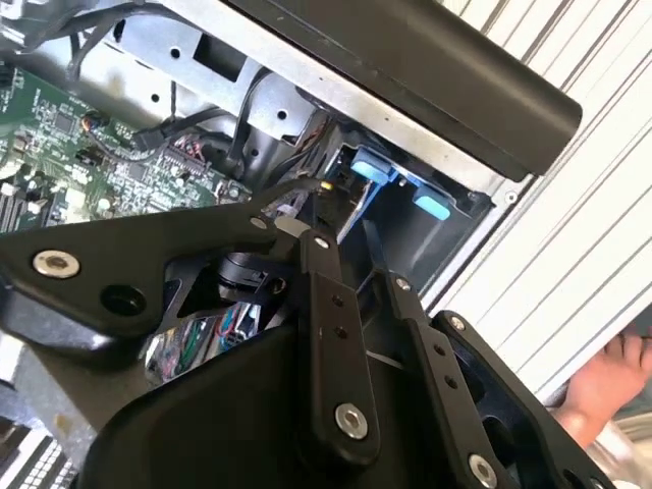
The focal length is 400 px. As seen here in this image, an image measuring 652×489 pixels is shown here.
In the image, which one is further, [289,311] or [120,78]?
[120,78]

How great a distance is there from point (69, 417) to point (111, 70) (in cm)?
29.8

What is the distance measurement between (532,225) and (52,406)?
37.0 centimetres

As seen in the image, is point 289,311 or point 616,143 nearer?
point 289,311

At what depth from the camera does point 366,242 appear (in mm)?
139

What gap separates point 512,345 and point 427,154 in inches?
12.93

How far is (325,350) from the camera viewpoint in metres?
0.075

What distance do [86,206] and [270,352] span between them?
0.302 m

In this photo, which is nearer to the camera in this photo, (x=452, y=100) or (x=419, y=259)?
(x=452, y=100)

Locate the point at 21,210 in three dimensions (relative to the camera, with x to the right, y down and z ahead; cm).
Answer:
(-23.1, -2.5, 30.4)

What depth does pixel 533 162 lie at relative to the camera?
0.505 ft

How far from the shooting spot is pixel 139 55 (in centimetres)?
20.3

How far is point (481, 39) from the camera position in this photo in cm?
14.1

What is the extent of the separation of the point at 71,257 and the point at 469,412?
0.077 metres

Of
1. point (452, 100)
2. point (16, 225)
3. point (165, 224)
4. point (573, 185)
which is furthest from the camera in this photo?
point (573, 185)

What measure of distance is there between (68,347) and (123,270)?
0.050 ft

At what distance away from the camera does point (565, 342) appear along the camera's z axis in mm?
410

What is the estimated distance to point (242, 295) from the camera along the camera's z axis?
4.08 inches

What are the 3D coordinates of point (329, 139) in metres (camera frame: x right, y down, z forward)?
(0.003, -0.054, 0.209)

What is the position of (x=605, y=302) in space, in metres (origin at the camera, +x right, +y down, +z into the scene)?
(0.273, 0.057, 0.388)

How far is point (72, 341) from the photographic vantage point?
0.062 metres

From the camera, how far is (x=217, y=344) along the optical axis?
276 millimetres

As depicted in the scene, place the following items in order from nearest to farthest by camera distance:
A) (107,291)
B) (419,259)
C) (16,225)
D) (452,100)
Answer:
1. (107,291)
2. (452,100)
3. (419,259)
4. (16,225)
